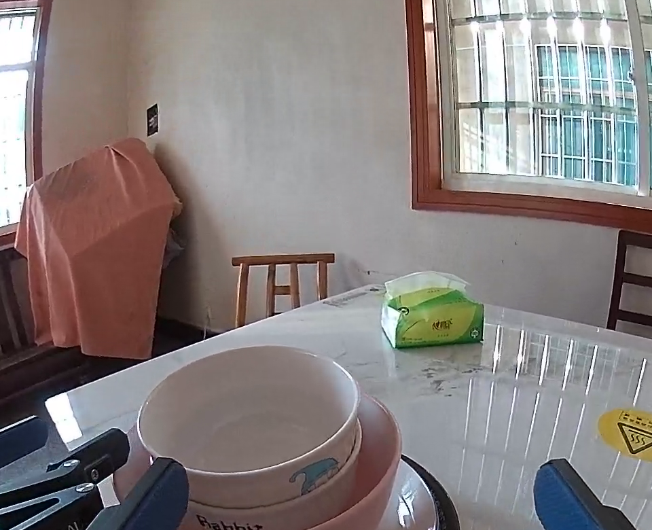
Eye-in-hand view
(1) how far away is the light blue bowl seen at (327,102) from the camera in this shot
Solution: No light blue bowl in view, so I can't say.
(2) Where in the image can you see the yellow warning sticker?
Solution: (641,432)
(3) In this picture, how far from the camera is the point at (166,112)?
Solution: Close to 237 cm.
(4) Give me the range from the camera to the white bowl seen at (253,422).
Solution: It's about 23 cm away.
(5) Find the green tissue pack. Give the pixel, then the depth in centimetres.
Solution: (430,321), 56 cm
